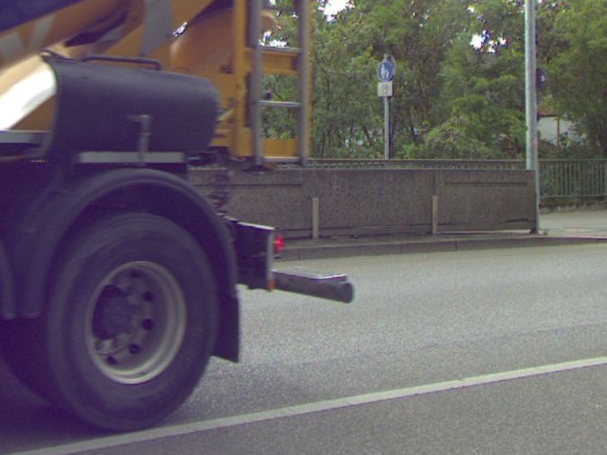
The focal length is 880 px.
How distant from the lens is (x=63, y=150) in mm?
4187

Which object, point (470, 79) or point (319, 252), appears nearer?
point (319, 252)

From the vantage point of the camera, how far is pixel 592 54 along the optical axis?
84.1 ft

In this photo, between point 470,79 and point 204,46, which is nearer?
point 204,46

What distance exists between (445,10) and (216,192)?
2288cm

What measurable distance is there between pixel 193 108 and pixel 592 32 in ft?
72.7

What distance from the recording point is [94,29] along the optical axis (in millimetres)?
4438

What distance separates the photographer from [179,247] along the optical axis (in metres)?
4.64

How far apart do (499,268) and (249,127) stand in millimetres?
6097

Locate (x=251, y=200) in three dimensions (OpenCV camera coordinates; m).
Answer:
(-0.32, -0.16, 5.46)

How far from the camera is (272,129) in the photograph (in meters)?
5.08

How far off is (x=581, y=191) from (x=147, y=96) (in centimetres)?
2023

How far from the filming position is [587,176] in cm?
2645

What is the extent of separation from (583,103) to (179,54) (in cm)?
2280

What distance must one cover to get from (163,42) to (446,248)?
6621mm

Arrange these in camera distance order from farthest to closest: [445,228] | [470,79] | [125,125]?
[470,79], [445,228], [125,125]

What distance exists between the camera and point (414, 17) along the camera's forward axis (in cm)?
3167

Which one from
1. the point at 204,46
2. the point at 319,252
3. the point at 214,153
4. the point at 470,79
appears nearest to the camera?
the point at 214,153

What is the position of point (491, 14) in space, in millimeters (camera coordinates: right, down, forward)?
(4995, -5638, 25545)

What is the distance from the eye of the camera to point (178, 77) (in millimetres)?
4738

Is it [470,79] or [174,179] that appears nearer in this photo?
[174,179]

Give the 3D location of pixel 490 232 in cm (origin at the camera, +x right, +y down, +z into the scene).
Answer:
(248, 3, 1326)

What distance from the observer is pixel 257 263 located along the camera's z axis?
16.5 ft
